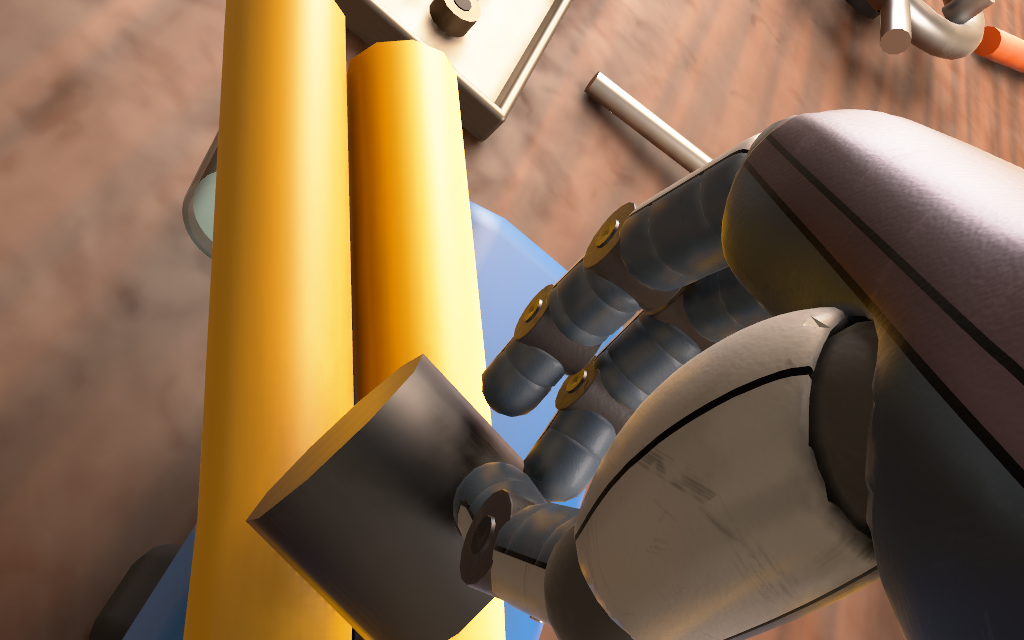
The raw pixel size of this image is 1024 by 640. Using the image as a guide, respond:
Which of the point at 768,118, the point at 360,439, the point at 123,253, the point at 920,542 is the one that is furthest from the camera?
the point at 768,118

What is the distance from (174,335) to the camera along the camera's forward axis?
1.158 feet

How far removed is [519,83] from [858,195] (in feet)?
1.45

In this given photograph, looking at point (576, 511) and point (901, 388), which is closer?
point (901, 388)

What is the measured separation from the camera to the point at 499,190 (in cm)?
50.0

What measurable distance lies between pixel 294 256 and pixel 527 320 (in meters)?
0.08

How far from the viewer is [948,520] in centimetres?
6.0

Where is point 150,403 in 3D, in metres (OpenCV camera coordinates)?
(-0.132, 0.030, 0.336)

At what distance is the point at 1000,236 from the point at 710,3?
0.74 m

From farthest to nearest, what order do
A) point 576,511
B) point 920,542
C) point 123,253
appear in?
1. point 123,253
2. point 576,511
3. point 920,542

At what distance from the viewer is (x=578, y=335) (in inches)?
6.16

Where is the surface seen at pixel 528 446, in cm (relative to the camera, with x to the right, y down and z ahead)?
(0.5, 4.0, 28.8)

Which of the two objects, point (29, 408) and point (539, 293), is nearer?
point (539, 293)

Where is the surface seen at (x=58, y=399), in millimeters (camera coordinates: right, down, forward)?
(-156, 27, 318)

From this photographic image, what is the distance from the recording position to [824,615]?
51.4 centimetres

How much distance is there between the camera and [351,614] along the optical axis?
160 millimetres

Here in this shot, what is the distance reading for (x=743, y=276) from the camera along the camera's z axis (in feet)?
0.33

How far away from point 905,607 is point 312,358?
16.5 cm

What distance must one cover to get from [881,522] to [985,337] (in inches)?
0.61

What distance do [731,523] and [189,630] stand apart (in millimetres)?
144

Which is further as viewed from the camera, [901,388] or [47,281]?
[47,281]

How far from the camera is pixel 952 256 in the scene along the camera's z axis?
2.80 inches

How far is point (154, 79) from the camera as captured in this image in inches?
15.61
